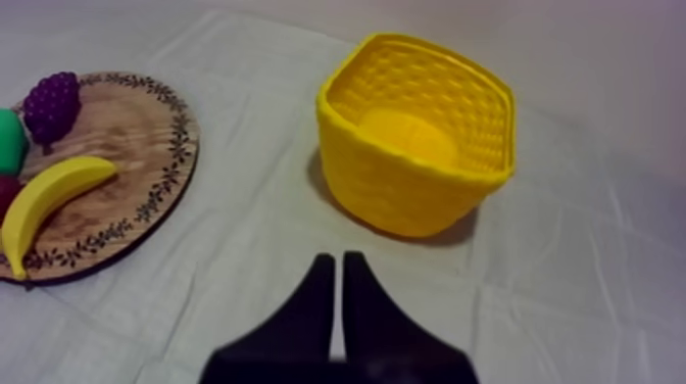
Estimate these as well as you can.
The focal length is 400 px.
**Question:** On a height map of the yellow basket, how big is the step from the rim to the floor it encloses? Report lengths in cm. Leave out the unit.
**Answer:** 10.7

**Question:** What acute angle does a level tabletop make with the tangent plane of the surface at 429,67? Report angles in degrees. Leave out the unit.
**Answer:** 84

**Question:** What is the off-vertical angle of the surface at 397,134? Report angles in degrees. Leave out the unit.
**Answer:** 85

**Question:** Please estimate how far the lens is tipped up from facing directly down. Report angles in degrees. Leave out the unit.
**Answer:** 42

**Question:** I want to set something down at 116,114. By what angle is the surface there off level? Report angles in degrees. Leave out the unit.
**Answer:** 6

